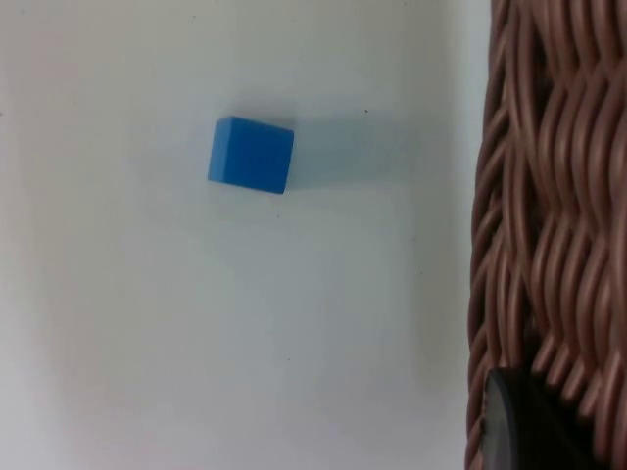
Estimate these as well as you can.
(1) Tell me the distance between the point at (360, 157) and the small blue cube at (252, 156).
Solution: 7.3 centimeters.
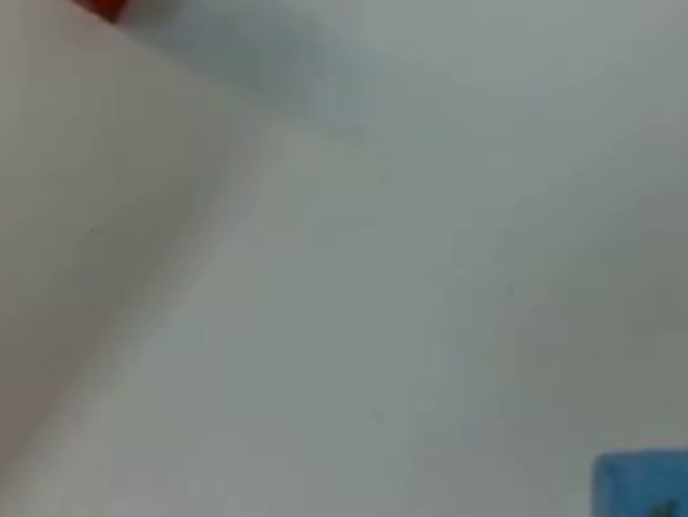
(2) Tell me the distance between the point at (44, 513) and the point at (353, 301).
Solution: 10.3 centimeters.
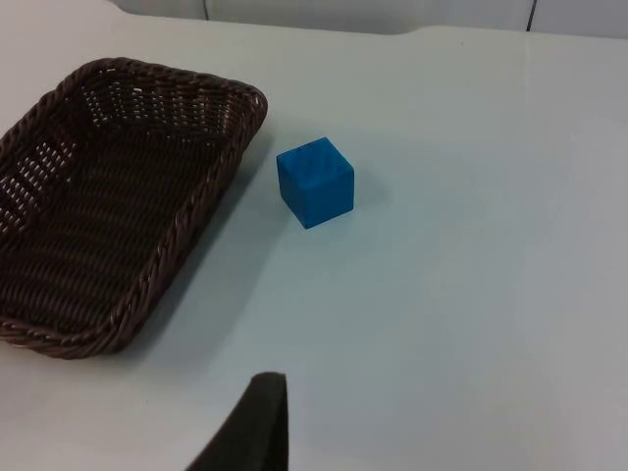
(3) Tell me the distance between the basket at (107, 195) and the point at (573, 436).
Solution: 40.9 centimeters.
